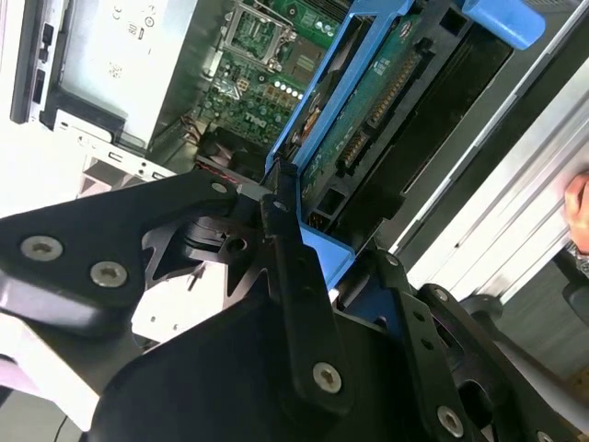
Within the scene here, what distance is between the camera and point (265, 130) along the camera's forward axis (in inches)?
17.26

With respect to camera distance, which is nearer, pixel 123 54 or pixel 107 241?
pixel 107 241

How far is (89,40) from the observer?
26.7 centimetres

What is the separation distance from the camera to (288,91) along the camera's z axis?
411 millimetres

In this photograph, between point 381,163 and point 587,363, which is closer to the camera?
point 381,163

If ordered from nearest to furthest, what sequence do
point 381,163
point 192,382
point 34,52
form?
point 192,382 < point 381,163 < point 34,52

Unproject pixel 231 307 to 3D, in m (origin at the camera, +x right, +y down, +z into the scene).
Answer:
(-0.014, 0.020, 0.083)

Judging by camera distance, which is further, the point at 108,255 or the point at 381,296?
the point at 381,296

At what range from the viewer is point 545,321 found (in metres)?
1.781

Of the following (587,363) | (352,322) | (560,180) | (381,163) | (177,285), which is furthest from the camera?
(587,363)

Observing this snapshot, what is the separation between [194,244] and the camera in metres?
0.110

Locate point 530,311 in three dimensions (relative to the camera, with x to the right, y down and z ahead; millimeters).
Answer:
(1148, 452, 1744)

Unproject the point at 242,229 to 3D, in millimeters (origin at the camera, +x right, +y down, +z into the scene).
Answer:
(-16, 4, 116)

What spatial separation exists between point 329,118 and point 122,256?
0.340ft

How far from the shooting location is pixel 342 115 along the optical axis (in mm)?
144

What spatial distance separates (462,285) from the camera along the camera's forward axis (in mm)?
570

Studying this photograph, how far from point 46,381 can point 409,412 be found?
0.229 ft

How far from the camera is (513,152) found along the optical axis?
463mm

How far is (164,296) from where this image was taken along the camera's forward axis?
1.953 feet

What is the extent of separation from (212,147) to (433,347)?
0.300 m

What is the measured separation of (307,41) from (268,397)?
39.3cm

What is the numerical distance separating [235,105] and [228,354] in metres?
0.392

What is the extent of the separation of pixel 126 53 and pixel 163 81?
3.2 centimetres
